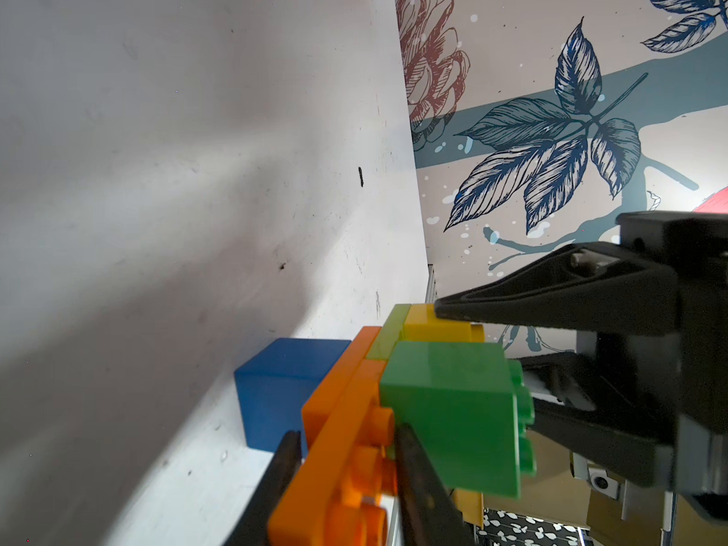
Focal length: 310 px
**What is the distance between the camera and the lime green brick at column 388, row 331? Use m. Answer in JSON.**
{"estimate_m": 0.130}

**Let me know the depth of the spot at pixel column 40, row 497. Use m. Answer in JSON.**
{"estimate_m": 0.061}

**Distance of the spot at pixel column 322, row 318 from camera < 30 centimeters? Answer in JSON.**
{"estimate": true}

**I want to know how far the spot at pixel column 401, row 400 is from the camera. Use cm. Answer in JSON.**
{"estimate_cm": 8.8}

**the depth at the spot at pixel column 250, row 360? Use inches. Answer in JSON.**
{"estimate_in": 4.9}

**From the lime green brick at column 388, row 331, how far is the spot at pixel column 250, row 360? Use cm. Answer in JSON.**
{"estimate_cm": 5.9}

